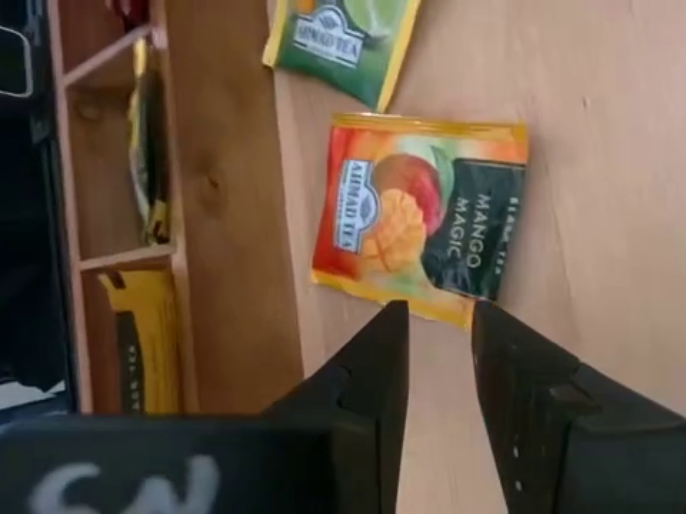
How far away from the fingertips is the orange mango sachet at [420, 216] (millimeters)? Number only. Answer: 55
